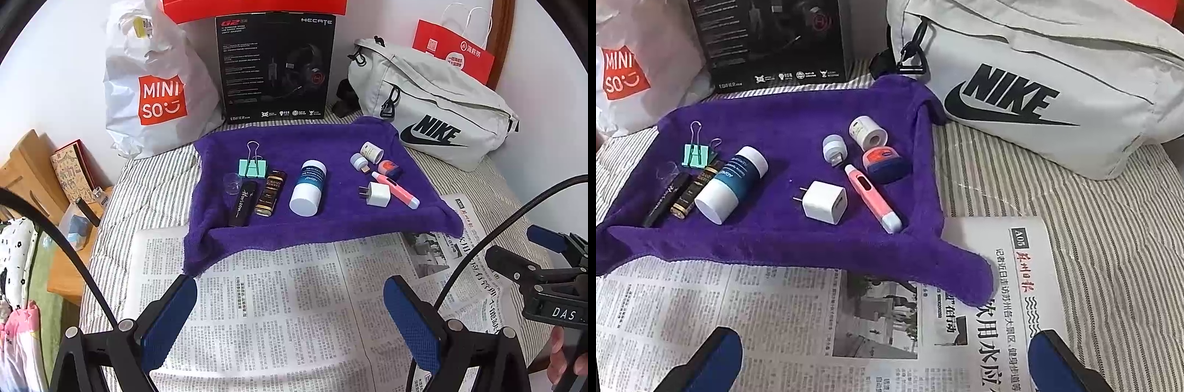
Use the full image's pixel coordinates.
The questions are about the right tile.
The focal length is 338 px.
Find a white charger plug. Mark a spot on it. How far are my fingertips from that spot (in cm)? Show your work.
Where the fingertips would meet: at (888, 328), depth ~ 12.9 cm
White charger plug: at (823, 202), depth ~ 27.4 cm
Ahead = object depth - fingertip depth = 27.4 - 12.9 = 14.5 cm
Right of the fingertips ~ -5.2 cm
Down from the fingertips ~ -6.4 cm
Straight-line distance = sqrt(ahead**2 + right**2 + down**2) = sqrt(14.5**2 + (-5.2)**2 + (-6.4)**2) = 16.7 cm
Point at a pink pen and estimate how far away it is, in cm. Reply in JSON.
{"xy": [872, 196], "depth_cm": 28.8}
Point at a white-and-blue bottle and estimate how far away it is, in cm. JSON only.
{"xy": [731, 185], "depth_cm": 28.5}
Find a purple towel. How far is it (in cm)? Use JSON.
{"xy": [780, 246], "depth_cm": 25.0}
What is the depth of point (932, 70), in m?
0.328
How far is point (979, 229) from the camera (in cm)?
28.3
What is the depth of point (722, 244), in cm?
25.1
